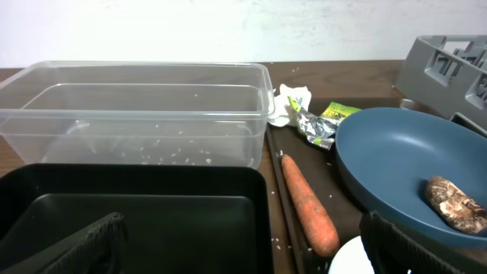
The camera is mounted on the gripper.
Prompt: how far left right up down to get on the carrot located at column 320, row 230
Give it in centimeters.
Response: right 7.0 centimetres and down 10.6 centimetres

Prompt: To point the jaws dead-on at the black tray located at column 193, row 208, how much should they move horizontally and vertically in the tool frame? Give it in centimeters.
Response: left 5.6 centimetres and down 11.7 centimetres

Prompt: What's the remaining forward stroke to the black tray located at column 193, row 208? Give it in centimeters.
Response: 13.8 centimetres

